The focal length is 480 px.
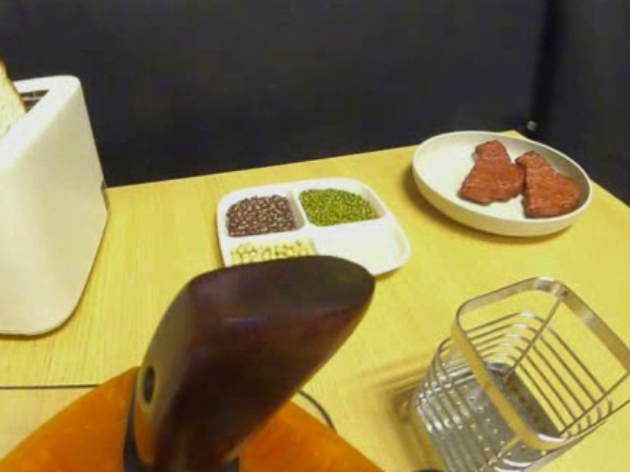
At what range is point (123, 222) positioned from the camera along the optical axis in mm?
429

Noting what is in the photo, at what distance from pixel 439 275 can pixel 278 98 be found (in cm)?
36.4

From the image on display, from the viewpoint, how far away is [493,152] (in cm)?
53.2

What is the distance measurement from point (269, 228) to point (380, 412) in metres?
0.213

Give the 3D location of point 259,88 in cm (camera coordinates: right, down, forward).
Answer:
(-6.7, -21.8, 58.0)

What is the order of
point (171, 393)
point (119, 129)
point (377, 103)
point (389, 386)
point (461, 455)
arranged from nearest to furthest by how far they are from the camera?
point (171, 393) → point (461, 455) → point (389, 386) → point (119, 129) → point (377, 103)

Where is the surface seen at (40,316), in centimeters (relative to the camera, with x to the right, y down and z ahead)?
(-18.8, 7.2, 28.5)

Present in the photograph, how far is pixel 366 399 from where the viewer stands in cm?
27.7

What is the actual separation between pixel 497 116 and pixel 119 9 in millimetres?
688

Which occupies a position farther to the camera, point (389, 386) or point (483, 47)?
point (483, 47)

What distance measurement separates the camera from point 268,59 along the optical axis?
22.07 inches

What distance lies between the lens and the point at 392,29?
2.007ft

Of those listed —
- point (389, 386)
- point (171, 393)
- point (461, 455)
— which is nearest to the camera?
point (171, 393)

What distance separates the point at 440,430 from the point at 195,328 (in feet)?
0.764

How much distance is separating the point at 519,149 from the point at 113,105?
51.3 cm

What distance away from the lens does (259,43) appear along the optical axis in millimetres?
542

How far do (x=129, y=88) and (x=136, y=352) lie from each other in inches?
15.04

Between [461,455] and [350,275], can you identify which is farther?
[461,455]

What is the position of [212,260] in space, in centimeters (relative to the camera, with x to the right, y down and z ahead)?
(-8.6, 2.5, 38.9)

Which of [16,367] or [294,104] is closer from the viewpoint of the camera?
[16,367]

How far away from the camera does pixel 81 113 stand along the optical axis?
351 mm

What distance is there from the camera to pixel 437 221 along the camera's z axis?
17.54 inches

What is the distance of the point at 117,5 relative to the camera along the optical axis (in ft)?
1.443
